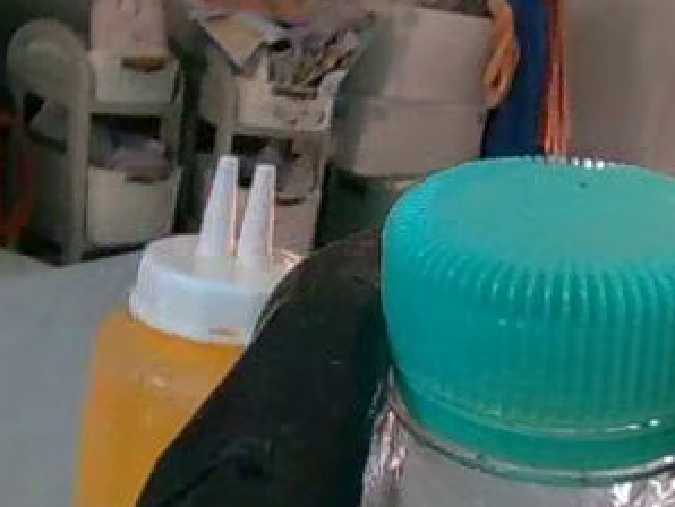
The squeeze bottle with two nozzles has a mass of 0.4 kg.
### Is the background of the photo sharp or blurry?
The background is blurry, with little fine detail visible.

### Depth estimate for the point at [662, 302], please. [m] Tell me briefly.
0.063 metres.

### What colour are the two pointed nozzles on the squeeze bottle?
The two pointed nozzles are white.

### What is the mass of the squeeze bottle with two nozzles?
The squeeze bottle has a mass of 0.4 kg.

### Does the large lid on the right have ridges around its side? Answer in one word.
Yes

